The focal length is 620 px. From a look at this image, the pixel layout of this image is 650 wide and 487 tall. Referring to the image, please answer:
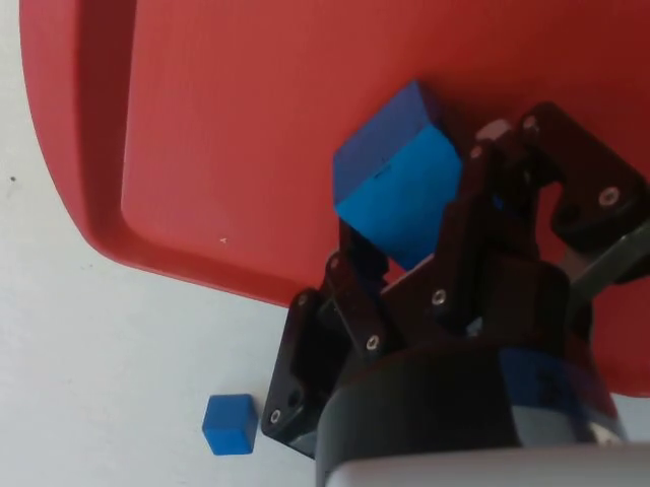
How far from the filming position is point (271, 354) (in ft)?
1.309

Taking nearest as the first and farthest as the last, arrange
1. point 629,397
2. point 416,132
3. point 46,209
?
point 416,132
point 46,209
point 629,397

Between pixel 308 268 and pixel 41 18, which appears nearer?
pixel 41 18

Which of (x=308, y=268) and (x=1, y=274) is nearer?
(x=308, y=268)

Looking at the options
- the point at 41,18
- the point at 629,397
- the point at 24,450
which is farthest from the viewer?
the point at 24,450

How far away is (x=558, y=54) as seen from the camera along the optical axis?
25.8cm

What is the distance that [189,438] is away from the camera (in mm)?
468

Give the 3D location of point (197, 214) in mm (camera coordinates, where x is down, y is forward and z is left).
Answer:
(-21, 328, 69)

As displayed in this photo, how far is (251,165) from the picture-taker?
0.306 metres

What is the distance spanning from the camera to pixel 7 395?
449mm

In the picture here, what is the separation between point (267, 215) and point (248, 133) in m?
0.049

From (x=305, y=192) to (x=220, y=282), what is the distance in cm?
7.5

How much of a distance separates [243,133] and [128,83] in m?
0.055

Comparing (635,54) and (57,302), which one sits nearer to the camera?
(635,54)

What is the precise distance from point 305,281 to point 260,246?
3.5 cm

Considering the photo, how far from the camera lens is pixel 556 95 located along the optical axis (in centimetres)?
27.0

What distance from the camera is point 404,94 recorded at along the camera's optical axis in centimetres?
25.3

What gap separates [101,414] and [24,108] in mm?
247

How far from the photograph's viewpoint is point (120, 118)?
290mm

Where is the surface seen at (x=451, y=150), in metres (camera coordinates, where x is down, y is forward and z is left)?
(-0.037, 0.219, -0.044)

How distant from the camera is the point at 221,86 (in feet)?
0.917

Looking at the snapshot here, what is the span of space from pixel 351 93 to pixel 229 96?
56 millimetres

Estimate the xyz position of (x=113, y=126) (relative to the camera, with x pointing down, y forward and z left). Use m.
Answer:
(-0.060, 0.290, 0.100)
